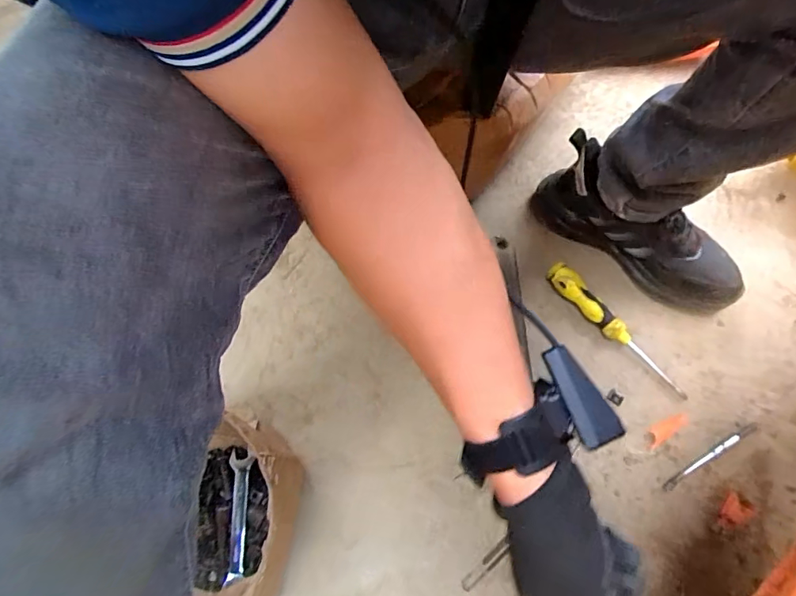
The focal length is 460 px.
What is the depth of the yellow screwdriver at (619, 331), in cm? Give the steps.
Edge pixels: (551, 266), (685, 399)
True size across the view ≈ 22.1 cm
Size in pixels = √((685 - 551)² + (399 - 266)²) = 189 px
Depth = focal length × true size / size in pixels = 460 × 22.1 / 189 = 53.8 cm
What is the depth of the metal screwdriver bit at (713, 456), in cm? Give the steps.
Edge pixels: (662, 489), (755, 424)
True size across the view ≈ 12.1 cm
Size in pixels = √((755 - 662)² + (489 - 424)²) = 113 px
Depth = focal length × true size / size in pixels = 460 × 12.1 / 113 = 49.3 cm
